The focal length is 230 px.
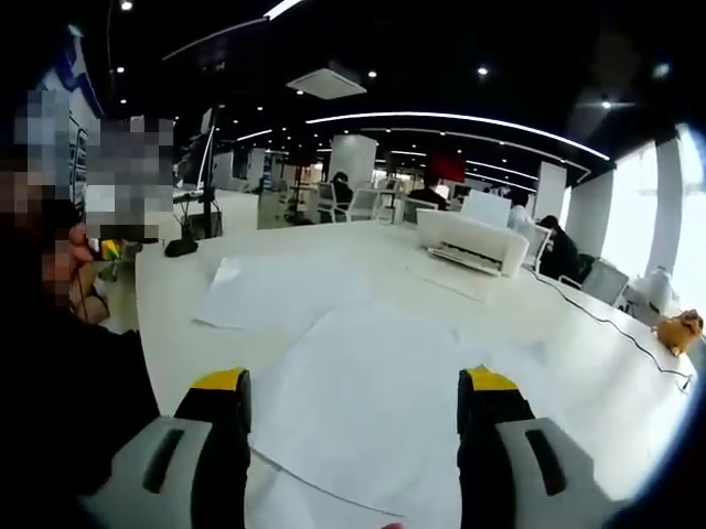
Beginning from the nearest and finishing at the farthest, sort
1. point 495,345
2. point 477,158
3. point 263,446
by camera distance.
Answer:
point 263,446, point 495,345, point 477,158

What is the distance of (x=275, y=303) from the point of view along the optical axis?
356 millimetres

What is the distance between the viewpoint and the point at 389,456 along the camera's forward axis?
0.14m

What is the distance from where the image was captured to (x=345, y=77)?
7.748 ft

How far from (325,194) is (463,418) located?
3.86 meters

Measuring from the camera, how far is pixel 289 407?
0.602 feet

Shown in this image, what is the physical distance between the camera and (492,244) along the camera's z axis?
2.242 feet

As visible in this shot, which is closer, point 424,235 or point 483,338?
point 483,338

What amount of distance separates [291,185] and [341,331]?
17.149ft

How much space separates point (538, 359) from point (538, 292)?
41.4 cm

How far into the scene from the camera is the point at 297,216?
4651 mm

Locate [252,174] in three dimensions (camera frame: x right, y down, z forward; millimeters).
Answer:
(-2430, -2237, 4858)

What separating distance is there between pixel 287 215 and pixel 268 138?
2107mm

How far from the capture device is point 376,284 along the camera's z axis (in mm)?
475

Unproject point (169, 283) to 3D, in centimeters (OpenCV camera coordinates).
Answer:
(-35.6, 3.0, 34.4)

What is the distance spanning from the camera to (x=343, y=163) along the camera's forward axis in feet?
18.05

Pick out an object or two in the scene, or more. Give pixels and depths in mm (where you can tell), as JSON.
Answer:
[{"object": "dark cable", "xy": [599, 320]}, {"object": "large white paper sheet", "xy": [364, 408], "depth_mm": 195}, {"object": "smaller white sheet", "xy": [270, 297], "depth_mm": 373}, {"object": "printer", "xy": [469, 240], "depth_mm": 741}]

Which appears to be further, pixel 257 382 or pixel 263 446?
pixel 257 382
